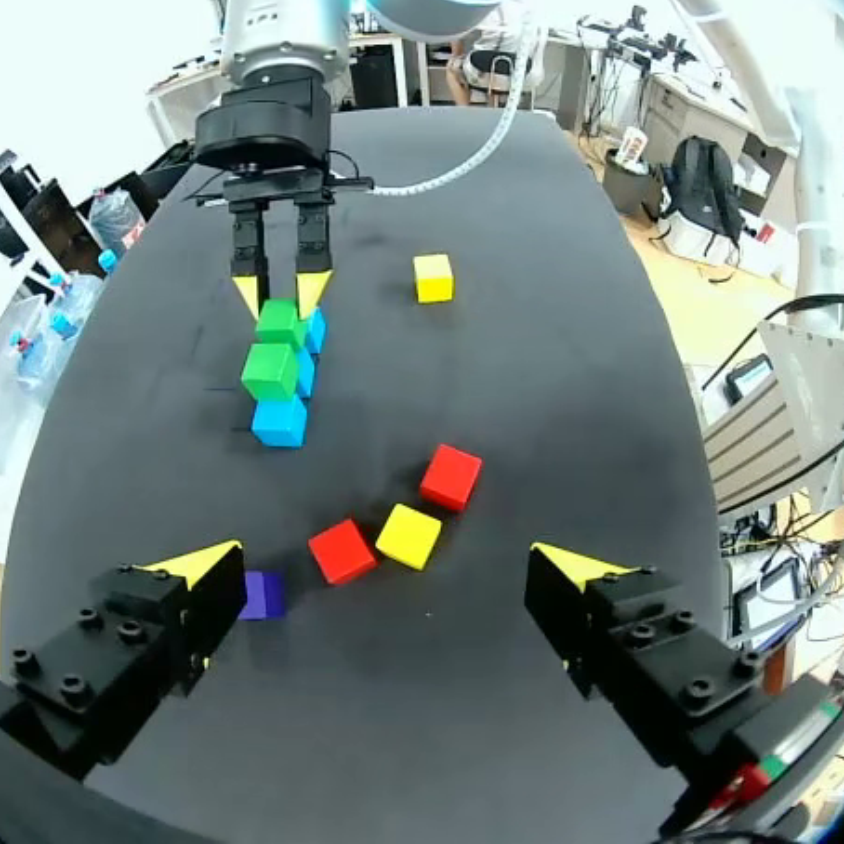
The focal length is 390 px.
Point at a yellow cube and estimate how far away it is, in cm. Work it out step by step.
Pixel: (409, 532)
Opposite edges: (396, 560), (420, 513)
Span in pixels = sqrt((420 - 396)**2 + (560 - 513)**2) = 53 px
Actual span ~ 3.1 cm
Distance = focal length * actual span / span in pixels = 390 * 3.1 / 53 = 22.8 cm
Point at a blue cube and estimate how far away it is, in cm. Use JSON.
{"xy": [281, 421], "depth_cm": 26.5}
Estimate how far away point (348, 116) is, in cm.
59.5
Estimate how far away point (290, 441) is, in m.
0.278
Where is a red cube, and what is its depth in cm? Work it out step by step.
Pixel: (450, 476)
Opposite edges: (439, 505), (461, 452)
Span in pixels = sqrt((461 - 439)**2 + (505 - 452)**2) = 57 px
Actual span ~ 3.6 cm
Distance = focal length * actual span / span in pixels = 390 * 3.6 / 57 = 24.6 cm
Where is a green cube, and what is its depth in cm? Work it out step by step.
Pixel: (274, 369)
Opposite edges: (270, 344), (270, 400)
Span in pixels = 400 - 344 = 56 px
Actual span ~ 3.8 cm
Distance = focal length * actual span / span in pixels = 390 * 3.8 / 56 = 26.5 cm
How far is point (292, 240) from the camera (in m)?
0.409
